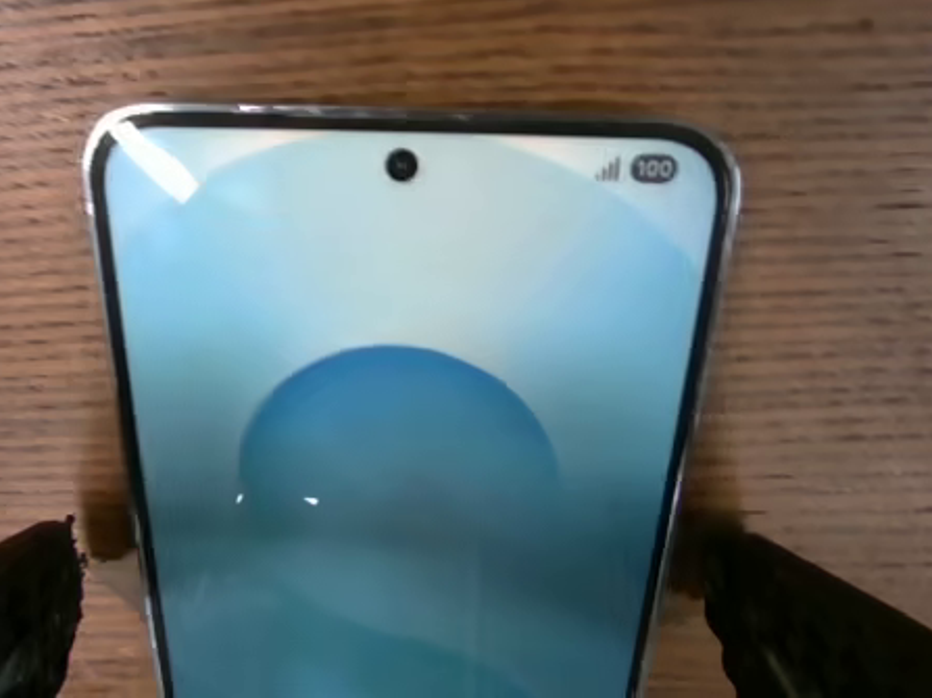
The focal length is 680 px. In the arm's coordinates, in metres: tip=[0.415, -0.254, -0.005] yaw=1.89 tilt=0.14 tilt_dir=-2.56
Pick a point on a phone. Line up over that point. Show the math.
Phone: at (405, 428)
Spot straight below the gripper: (401, 561)
Offset right in the image ≈ 0.001 m
Offset up in the image ≈ 0.021 m
Image right, in the arm's axes = (cos(yaw), sin(yaw)) = (cos(1.89), sin(1.89)) = (-0.314, 0.949)
Image up, in the arm's axes = (-sin(yaw), cos(yaw)) = (-0.949, -0.314)
Move = offset right · image right + offset up · image up = 0.001 · (-0.314, 0.949) + 0.021 · (-0.949, -0.314) = (-0.020, -0.006) m
New position = tip + move = (0.415, -0.254) + (-0.020, -0.006) = (0.395, -0.260) m
Distance to move = √((-0.020)² + (-0.006)²) = 0.021 m
Lined up already (within 0.02 m)? 0.021 ≥ 0.02, so no
